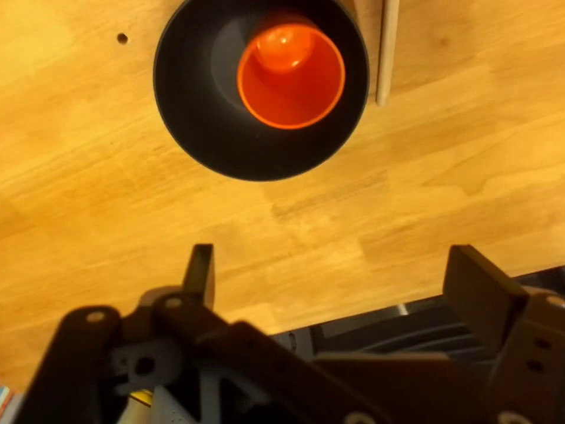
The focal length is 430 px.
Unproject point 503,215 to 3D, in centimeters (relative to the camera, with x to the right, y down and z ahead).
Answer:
(25.8, 0.5, 52.8)

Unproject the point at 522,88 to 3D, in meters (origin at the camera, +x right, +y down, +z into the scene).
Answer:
(0.228, -0.118, 0.431)

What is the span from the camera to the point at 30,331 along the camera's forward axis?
0.659m

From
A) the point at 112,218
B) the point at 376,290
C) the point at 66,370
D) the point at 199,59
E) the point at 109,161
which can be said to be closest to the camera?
the point at 66,370

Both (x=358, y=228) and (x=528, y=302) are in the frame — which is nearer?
(x=528, y=302)

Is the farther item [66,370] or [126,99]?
[126,99]

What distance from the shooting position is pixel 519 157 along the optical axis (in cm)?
48.0

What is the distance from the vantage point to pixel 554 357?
0.299ft

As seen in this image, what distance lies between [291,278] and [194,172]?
20.4 cm

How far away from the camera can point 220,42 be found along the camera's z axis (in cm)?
38.8

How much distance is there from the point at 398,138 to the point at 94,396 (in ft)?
1.395

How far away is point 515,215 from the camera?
529 millimetres

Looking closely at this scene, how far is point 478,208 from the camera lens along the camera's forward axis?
1.709 feet

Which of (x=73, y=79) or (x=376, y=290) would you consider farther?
(x=376, y=290)

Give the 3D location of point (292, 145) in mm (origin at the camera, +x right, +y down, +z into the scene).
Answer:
(9, -65, 420)

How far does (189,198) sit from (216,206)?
3.4 cm

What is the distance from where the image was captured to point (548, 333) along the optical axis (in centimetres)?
9.9

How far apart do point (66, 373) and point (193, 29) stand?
33.4 cm

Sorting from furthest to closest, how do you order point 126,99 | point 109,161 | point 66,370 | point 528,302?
point 109,161, point 126,99, point 528,302, point 66,370

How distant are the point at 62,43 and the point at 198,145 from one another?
161 mm

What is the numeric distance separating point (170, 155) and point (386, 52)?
0.243 metres

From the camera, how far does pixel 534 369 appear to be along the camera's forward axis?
0.087 meters

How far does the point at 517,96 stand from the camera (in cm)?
43.6
